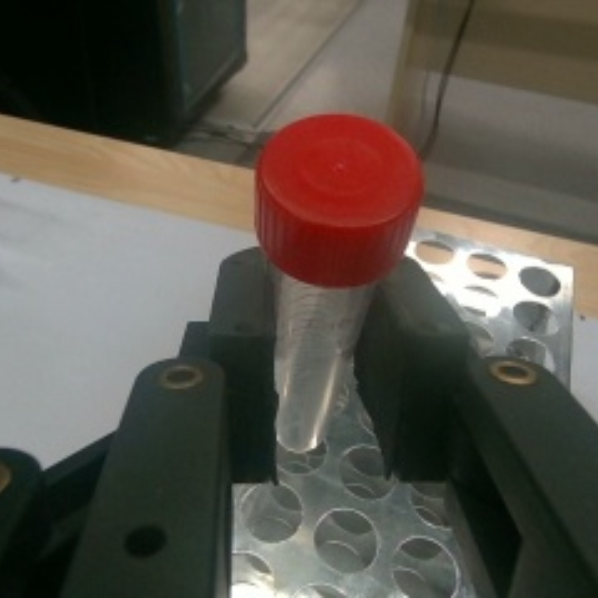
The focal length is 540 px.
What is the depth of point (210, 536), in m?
0.049
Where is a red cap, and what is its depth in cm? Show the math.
Pixel: (340, 173)
Opposite edges: (335, 286), (342, 116)
Span in pixels = √((342 − 335)² + (286 − 116)²) = 170 px
Physical span ≈ 1.9 cm
Distance from the camera = focal length × physical span / span in pixels = 540 × 1.9 / 170 = 6.0 cm
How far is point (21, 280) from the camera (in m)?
0.331
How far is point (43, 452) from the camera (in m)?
0.255
